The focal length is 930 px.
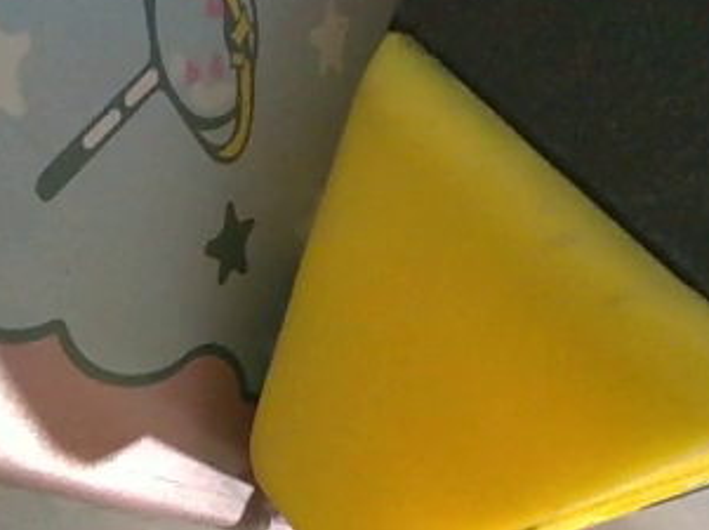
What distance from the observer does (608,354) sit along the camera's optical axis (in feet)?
0.199

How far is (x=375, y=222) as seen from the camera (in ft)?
0.222

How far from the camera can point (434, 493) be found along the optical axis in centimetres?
7.1

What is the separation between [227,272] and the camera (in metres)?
0.081

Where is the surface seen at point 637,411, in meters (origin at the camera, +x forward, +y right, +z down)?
(0.060, 0.018, 0.009)

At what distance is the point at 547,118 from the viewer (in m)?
0.062

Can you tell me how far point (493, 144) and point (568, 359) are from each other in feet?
0.049

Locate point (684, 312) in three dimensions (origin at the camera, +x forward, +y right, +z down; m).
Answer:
(0.058, 0.020, 0.003)

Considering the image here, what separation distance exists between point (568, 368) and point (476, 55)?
2.2 cm

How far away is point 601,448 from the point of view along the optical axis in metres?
0.062

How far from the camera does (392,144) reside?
6.6 cm

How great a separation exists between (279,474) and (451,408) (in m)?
0.019

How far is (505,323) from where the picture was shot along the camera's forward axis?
64 mm

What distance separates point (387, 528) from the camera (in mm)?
74

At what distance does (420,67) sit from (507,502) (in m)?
0.032

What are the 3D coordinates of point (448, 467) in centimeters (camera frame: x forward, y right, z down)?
(6.9, 0.7, 1.5)

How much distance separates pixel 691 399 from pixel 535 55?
0.024 metres
